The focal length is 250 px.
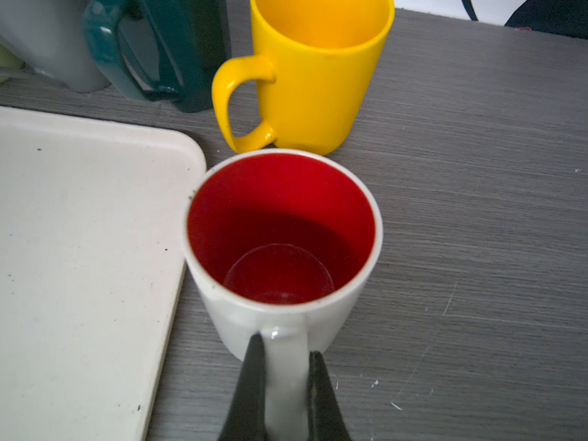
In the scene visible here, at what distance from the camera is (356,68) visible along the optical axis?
5.39 inches

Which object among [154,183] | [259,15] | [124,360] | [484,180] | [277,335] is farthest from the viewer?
[484,180]

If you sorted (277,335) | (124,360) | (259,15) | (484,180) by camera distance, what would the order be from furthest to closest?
1. (484,180)
2. (124,360)
3. (259,15)
4. (277,335)

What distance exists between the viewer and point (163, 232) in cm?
18.5

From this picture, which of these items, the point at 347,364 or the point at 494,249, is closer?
the point at 347,364

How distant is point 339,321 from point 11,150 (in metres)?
0.275

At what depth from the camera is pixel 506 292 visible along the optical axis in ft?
0.625

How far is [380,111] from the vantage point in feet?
0.799

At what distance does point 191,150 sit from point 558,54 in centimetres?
43.4

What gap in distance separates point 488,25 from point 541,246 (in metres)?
0.268

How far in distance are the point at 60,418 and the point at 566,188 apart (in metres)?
0.424

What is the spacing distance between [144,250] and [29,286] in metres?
0.073

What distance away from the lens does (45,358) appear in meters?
0.154

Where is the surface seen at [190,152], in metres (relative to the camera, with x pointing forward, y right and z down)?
(0.205, -0.085, -0.052)

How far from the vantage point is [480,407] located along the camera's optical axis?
0.163 metres

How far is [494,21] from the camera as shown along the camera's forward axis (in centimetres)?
33.2

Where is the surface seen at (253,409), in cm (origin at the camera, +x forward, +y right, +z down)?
(5.9, -1.0, 4.3)

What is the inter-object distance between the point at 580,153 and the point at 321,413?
35.1 centimetres

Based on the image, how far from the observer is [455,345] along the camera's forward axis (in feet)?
0.573

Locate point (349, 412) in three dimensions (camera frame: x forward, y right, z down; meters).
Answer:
(0.157, 0.036, 0.115)

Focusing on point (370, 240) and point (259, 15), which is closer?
point (370, 240)

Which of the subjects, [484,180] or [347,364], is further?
[484,180]

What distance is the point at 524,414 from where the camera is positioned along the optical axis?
0.534 ft
